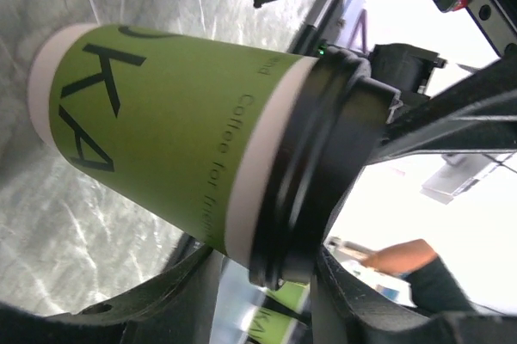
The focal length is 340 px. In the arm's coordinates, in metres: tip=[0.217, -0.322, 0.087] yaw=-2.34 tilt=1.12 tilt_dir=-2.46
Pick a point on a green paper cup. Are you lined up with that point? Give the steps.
Green paper cup: pixel (175, 119)
Going straight down, the gripper lands at: (96, 173)
Error right in the image ~ 0.000 m
Error up in the image ~ 0.064 m
Image right, in the arm's axes = (cos(yaw), sin(yaw)) = (cos(-2.34), sin(-2.34)) = (-0.696, -0.718)
Image up, in the arm's axes = (-sin(yaw), cos(yaw)) = (0.718, -0.696)
Move = error right * image right + error up * image up = 0.000 * (-0.696, -0.718) + 0.064 * (0.718, -0.696) = (0.046, -0.045) m
Goal = tip + move = (0.217, -0.322) + (0.046, -0.045) = (0.263, -0.367) m
Distance to move = sqrt(0.046**2 + (-0.045)**2) = 0.064 m
Lined up (within 0.02 m)? 0.064 >= 0.02, so no
